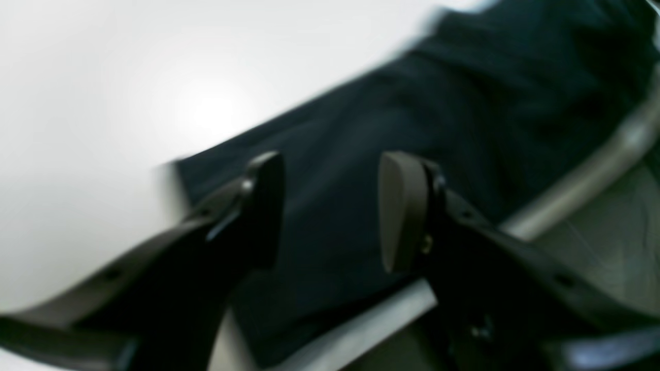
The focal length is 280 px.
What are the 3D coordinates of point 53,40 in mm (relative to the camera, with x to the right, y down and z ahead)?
(-223, -117, 217)

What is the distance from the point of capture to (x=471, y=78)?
21.0 cm

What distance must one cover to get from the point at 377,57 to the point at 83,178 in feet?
0.777

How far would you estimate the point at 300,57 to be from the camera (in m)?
0.221

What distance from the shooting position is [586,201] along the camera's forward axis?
190 mm

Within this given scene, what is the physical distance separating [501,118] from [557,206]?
0.235 ft

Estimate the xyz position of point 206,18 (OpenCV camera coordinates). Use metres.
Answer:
(-0.104, -0.137, 0.224)

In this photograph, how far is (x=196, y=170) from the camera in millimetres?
201

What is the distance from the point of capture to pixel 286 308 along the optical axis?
0.181 m

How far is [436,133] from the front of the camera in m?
0.199

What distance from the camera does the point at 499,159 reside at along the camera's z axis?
197mm

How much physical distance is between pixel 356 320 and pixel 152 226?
152 mm

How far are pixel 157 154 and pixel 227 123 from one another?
0.179 feet

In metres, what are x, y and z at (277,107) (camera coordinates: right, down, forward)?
(-0.044, -0.062, 0.213)

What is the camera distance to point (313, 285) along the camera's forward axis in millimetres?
183

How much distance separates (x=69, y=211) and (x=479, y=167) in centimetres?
29.0

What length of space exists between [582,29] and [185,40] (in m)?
0.313

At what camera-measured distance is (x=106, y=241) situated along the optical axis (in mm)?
190
